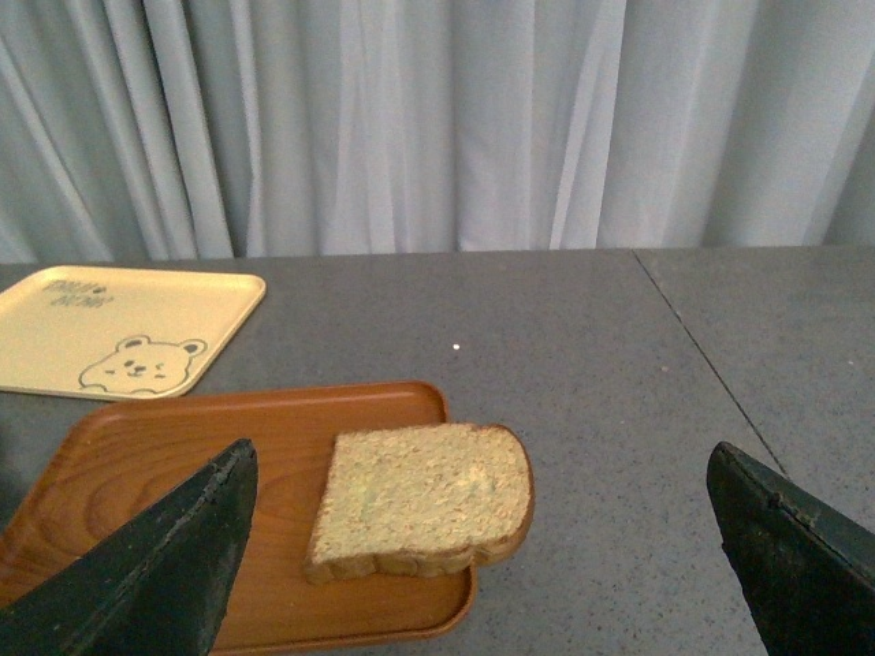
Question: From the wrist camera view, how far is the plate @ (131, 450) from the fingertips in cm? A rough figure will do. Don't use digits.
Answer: forty-two centimetres

